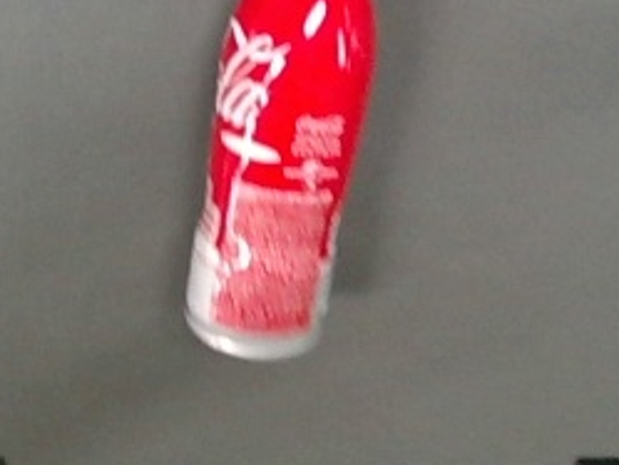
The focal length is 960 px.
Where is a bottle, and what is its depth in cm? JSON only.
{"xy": [299, 36], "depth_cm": 30.6}
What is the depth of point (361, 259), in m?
0.380
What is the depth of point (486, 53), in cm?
35.8
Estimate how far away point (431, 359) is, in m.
0.396
